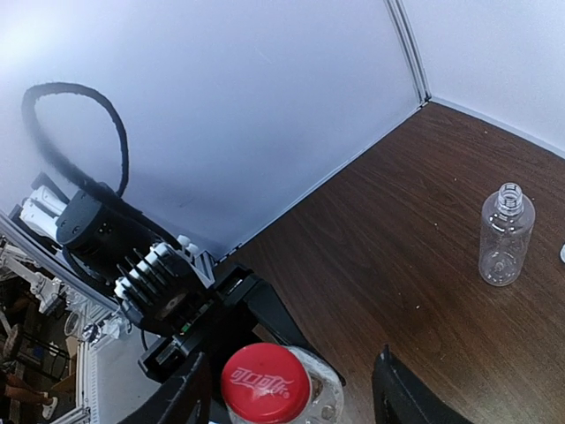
[request] Would an on-camera flash light the red cap at (266, 383) more strongly than the bottle at (508, 212)?
[reply] Yes.
[request] In the image, which direction should the red cap at (266, 383) be nudged to increase its distance from the bottle at (508, 212), right or left?
[reply] Left.
[request] Reading the picture like a line of English text, which of the bottle at (508, 212) or the red cap at (266, 383) would you reach last?
[reply] The bottle.
[request] Applying a synthetic depth-of-field filter focused right near the lens, which would lose less detail, the bottle at (508, 212) or the red cap at (266, 383)?
[reply] The red cap.
